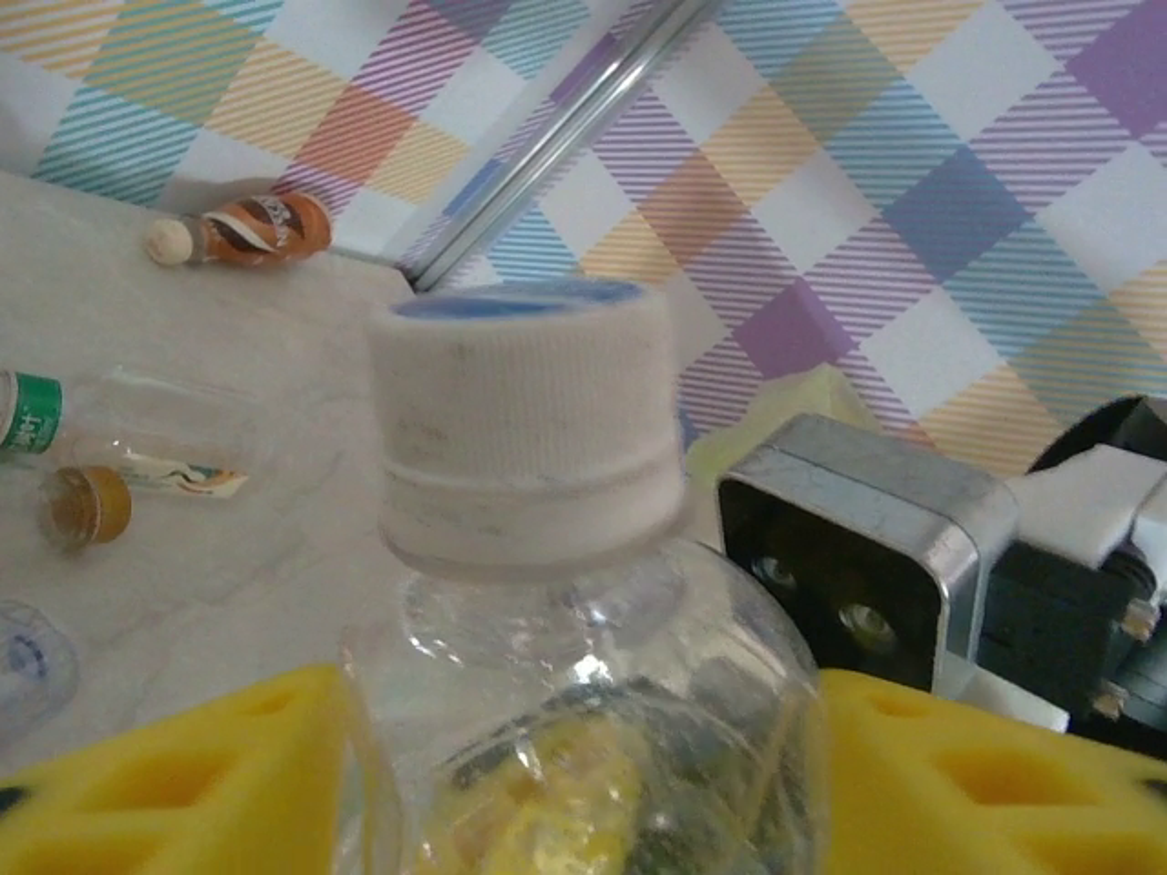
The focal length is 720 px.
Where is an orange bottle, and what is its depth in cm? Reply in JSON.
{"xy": [245, 228], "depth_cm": 57.1}
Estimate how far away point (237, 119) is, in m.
0.561
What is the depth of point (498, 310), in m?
0.074
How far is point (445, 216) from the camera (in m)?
0.826
